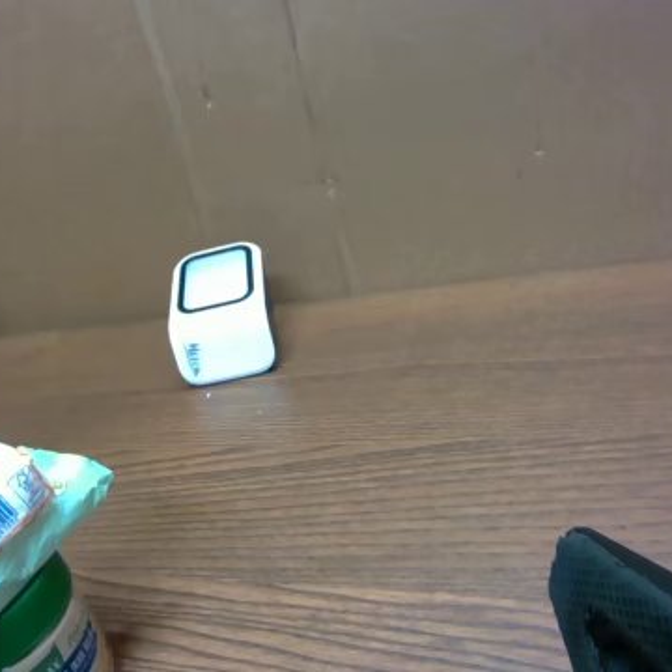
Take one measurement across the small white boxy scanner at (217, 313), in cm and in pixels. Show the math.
Real size ≈ 9.1 cm
Endpoints: (169, 321), (268, 306)
Size in pixels = sqrt((268 - 169)^2 + (321 - 306)^2) = 100 px
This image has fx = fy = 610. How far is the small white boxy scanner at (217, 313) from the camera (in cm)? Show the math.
Depth = focal length * real size / size in pixels = 610 * 9.1 / 100 = 55.5 cm
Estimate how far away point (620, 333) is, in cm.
46.0
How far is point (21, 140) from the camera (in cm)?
69.3
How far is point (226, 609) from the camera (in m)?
0.322
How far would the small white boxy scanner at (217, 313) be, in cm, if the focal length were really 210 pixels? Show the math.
Depth = focal length * real size / size in pixels = 210 * 9.1 / 100 = 19.1 cm
